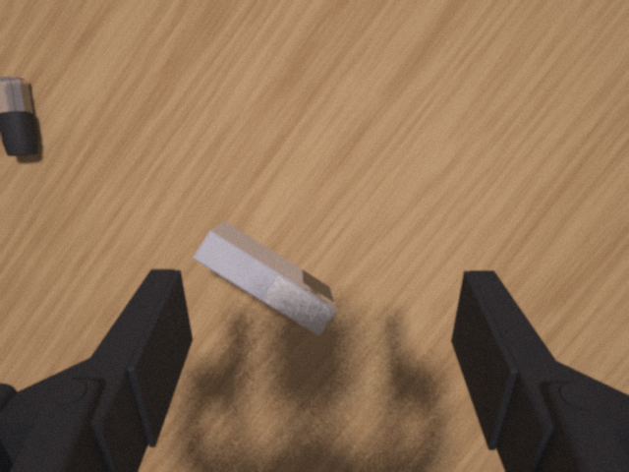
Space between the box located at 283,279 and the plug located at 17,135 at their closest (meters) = 0.088
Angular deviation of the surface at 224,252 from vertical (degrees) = 90
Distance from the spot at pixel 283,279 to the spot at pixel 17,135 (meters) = 0.135
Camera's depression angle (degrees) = 83
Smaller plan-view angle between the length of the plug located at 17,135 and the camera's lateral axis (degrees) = 85
